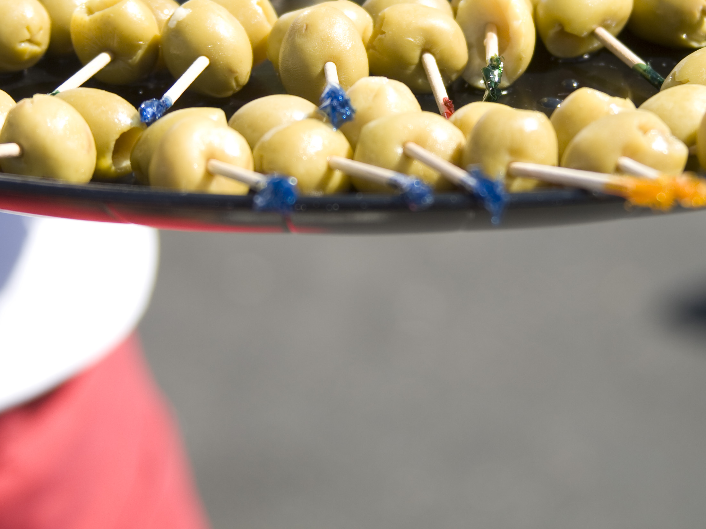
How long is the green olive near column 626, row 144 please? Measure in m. 0.025 meters
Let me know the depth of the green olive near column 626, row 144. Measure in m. 0.360 meters
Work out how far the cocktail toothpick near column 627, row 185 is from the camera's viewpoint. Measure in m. 0.331 meters
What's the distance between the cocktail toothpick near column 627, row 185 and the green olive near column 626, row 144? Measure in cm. 3.0 centimeters
